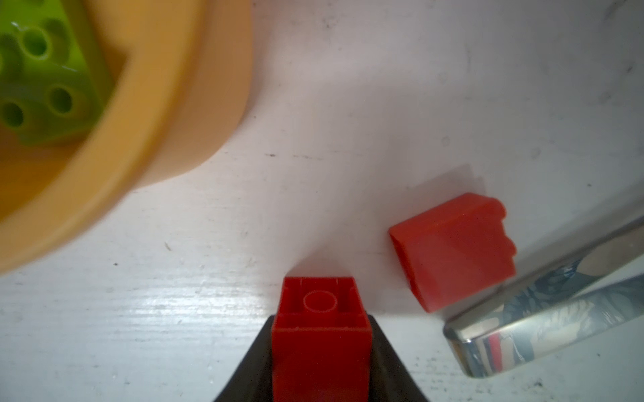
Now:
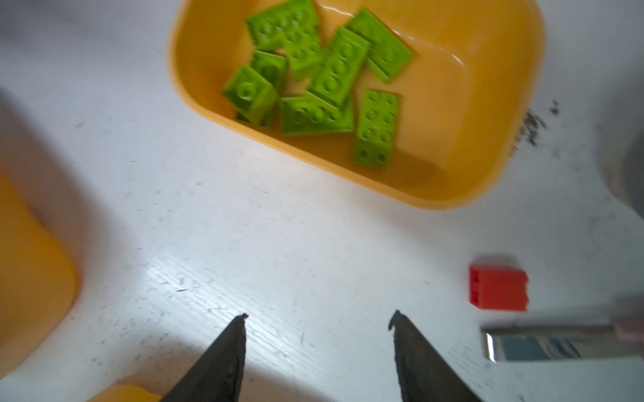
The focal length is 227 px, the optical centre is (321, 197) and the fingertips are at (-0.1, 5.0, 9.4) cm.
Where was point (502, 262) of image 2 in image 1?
[449, 192]
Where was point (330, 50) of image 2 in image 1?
out of view
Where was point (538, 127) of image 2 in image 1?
out of view
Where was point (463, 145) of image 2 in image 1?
out of view
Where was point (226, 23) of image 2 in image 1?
out of view
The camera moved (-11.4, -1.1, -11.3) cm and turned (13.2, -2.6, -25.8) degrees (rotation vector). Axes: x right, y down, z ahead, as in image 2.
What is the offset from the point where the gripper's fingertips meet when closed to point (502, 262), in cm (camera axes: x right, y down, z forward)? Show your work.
Match in image 1: (449, 192)
Lens distortion: small
Without the rotation = (449, 192) rotated by (-13.2, 2.6, 25.8) degrees = (446, 308)
Disparity in x = 446 - 502 = -56 px
Pixels from centre = 446 - 321 = 125 px
Depth = (focal length × move right - pixels from centre × move ahead) / disparity = (227 × (-11.4) - 125 × (-11.3)) / (-56) = (-2587.8 - (-1412.5)) / (-56) = -1175.3 / (-56) = 21.0 cm
Right of the camera ≈ 16.9 cm
Down from the camera ≈ 5.7 cm
From the fingertips = (right, down, depth) - fingertips = (16.9, 5.7, 21.0) - (-0.1, 5.0, 9.4) = (17.0, 0.7, 11.6) cm
Between the fingers? no
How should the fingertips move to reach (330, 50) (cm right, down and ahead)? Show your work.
Match in image 1: out of view, so can't triangulate
Depth ≈ 19.4 cm
Right of the camera ≈ 0.8 cm
Down from the camera ≈ -11.8 cm
From the fingertips = (right, down, depth) - fingertips = (0.8, -11.8, 19.4) - (-0.1, 5.0, 9.4) = (0.9, -16.8, 10.0) cm
Between the fingers? no
